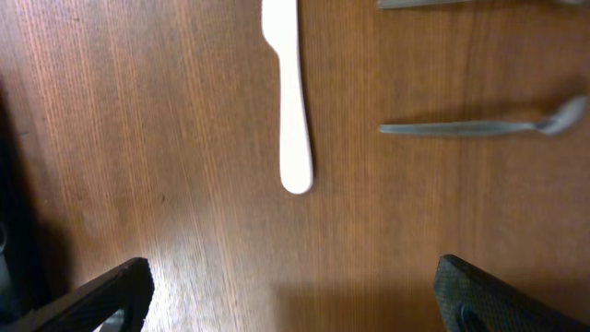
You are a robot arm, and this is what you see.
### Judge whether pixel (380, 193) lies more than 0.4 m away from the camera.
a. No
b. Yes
a

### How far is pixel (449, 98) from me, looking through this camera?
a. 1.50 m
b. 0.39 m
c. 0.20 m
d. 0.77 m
c

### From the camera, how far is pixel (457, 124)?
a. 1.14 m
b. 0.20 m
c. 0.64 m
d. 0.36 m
b

